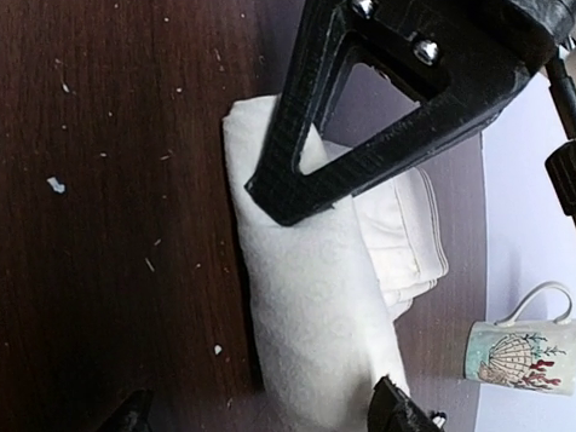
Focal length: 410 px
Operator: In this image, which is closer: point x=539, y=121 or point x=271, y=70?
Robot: point x=271, y=70
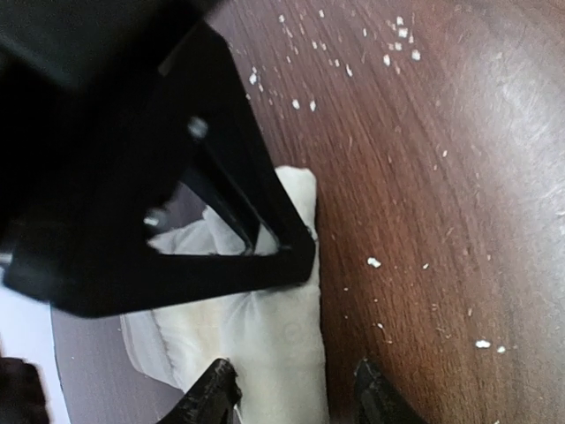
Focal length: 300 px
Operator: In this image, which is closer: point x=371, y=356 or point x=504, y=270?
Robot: point x=504, y=270
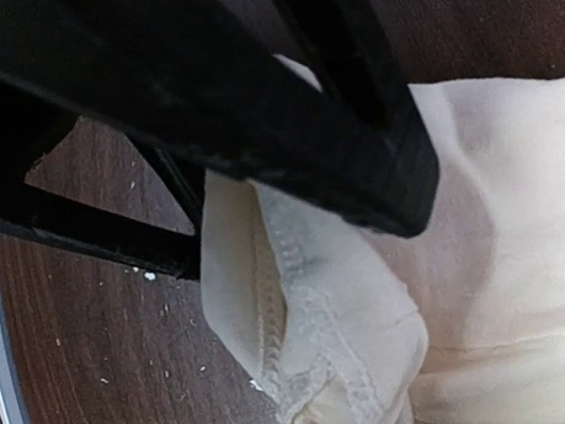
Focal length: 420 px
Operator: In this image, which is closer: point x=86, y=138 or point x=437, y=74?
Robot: point x=437, y=74
